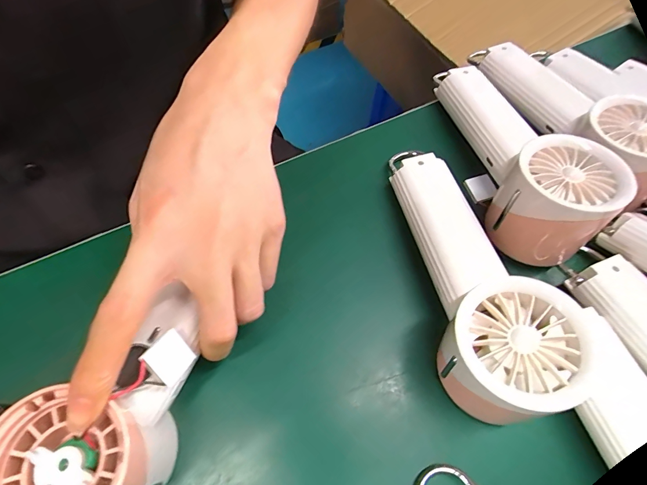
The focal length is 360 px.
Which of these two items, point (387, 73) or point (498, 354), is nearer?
point (498, 354)

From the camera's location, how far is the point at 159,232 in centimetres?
15.9

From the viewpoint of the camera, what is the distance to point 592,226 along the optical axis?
8.31 inches

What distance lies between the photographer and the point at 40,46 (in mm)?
187

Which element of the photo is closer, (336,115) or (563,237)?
(563,237)

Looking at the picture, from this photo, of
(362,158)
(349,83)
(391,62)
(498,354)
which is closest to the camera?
(498,354)

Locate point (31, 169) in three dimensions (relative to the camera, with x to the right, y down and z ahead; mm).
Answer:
(-197, -49, 240)

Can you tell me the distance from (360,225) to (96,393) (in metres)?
0.232

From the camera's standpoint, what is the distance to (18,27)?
17.5 centimetres

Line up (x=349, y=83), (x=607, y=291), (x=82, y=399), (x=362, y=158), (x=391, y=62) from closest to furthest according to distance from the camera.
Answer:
1. (x=82, y=399)
2. (x=607, y=291)
3. (x=362, y=158)
4. (x=391, y=62)
5. (x=349, y=83)

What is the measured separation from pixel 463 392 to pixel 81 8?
288 millimetres

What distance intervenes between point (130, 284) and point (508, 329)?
0.574 ft

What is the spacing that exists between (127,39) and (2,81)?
6.8 cm

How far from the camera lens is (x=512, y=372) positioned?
172 mm

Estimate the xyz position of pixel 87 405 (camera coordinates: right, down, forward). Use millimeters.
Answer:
(-97, 67, 146)

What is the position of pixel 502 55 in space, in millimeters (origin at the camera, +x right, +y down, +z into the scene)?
(155, -162, 309)

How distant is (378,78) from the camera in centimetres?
96.3

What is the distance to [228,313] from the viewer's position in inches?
6.74

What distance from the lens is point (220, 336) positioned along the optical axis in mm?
170

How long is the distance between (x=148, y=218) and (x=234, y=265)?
0.045m

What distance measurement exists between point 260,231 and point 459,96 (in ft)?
0.649

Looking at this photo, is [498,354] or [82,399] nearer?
[82,399]

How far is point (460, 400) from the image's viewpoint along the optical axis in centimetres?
20.3
